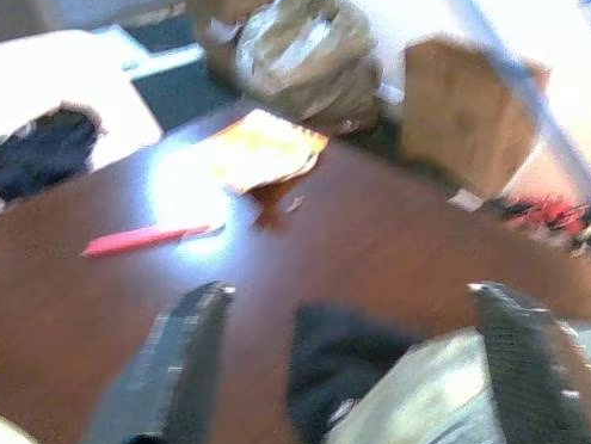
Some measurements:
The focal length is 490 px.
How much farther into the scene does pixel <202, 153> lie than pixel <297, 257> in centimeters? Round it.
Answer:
16
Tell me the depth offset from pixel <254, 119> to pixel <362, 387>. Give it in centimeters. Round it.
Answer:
-44
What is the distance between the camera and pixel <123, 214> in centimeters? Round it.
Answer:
55
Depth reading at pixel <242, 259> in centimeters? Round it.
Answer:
47
